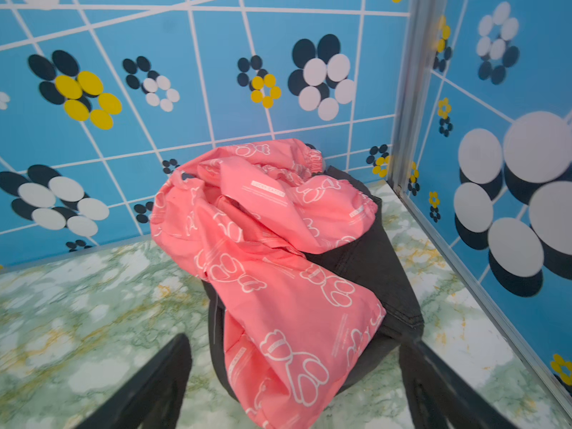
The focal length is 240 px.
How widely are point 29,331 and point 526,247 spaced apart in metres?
0.77

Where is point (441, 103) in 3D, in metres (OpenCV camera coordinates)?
(0.267, -0.179, 0.403)

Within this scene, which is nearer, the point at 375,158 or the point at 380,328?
the point at 380,328

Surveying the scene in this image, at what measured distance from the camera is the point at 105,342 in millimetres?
381

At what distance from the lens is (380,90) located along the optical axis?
0.47 m

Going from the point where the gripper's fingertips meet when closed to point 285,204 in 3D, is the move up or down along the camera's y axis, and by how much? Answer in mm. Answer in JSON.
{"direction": "up", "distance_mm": 60}

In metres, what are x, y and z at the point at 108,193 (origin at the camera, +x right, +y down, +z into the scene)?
(-0.371, -0.042, 0.509)

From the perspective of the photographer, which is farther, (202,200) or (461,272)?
(461,272)

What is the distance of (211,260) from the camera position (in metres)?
0.27

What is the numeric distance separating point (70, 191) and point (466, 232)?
0.75 metres

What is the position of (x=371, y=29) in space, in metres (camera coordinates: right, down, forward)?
(0.145, -0.295, 0.397)

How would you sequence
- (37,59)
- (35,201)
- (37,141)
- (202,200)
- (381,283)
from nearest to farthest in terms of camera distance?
1. (202,200)
2. (381,283)
3. (37,59)
4. (37,141)
5. (35,201)

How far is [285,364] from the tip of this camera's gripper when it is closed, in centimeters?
12.6

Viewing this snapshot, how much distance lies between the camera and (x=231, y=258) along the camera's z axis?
0.915 feet

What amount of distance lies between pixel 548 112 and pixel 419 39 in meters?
0.23

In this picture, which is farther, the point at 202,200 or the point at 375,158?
the point at 375,158

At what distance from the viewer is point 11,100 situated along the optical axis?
382 millimetres

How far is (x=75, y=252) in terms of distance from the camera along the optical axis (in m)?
0.53

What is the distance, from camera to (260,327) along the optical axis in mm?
222

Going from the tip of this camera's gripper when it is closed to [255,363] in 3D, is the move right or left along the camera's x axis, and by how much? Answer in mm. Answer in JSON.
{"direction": "left", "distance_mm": 29}

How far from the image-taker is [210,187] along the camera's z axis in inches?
13.20

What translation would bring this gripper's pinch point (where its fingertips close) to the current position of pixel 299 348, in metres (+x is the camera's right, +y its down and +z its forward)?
(0.011, 0.064, 0.121)

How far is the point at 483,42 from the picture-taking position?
1.005ft

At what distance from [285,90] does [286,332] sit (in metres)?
0.38

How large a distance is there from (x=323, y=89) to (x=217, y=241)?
336 mm

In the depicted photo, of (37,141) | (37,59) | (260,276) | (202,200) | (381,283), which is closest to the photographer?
(260,276)

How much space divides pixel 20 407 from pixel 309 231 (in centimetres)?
45.0
